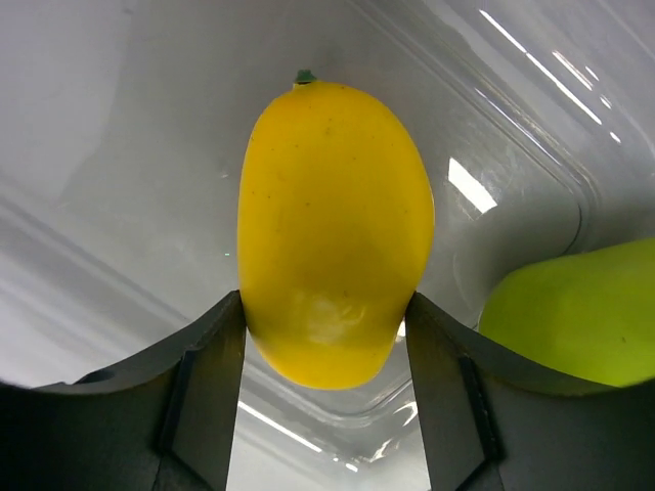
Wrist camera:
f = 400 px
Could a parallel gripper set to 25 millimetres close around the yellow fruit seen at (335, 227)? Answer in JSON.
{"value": false}
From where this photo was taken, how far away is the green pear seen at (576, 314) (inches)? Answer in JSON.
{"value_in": 5.1}
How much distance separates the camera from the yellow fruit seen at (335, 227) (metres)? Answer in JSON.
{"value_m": 0.111}
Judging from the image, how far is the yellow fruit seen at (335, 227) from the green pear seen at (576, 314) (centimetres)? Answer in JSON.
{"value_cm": 8.6}
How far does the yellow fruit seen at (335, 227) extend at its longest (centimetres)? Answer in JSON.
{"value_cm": 9.6}
